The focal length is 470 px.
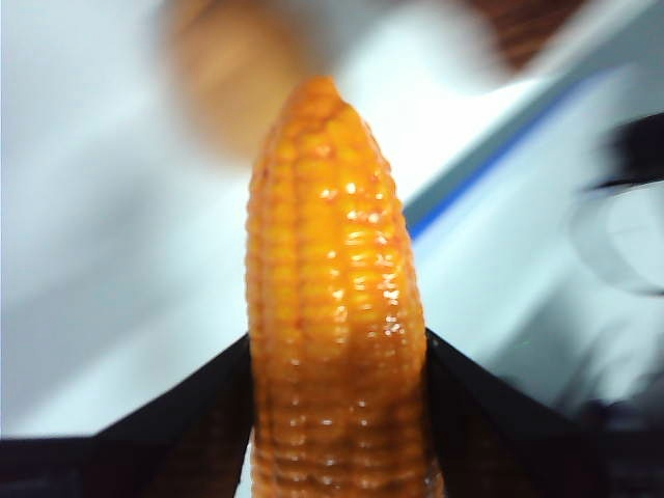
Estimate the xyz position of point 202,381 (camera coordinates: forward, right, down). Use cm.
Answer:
(9.8, -2.9, 2.7)

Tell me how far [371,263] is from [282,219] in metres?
0.02

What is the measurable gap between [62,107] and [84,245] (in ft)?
0.21

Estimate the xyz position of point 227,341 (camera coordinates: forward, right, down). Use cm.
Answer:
(25.1, -6.0, 4.9)

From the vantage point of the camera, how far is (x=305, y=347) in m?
0.10

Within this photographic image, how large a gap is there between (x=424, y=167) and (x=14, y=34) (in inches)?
8.78

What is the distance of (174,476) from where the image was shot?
0.08 meters

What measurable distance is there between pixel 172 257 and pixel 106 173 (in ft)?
0.16

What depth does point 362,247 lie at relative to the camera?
0.10 meters

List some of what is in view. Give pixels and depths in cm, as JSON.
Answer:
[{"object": "orange ribbed corn", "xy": [332, 312], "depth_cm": 9.8}]

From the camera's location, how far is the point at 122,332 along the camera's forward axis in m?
0.23

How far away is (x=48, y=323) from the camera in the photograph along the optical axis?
0.21 metres

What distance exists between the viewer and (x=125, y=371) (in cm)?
22.7

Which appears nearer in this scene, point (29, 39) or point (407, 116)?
point (29, 39)

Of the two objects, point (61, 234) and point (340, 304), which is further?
point (61, 234)

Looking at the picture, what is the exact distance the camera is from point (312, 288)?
99 millimetres

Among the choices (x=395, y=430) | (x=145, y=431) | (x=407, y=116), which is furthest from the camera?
(x=407, y=116)

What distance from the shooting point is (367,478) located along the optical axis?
97mm
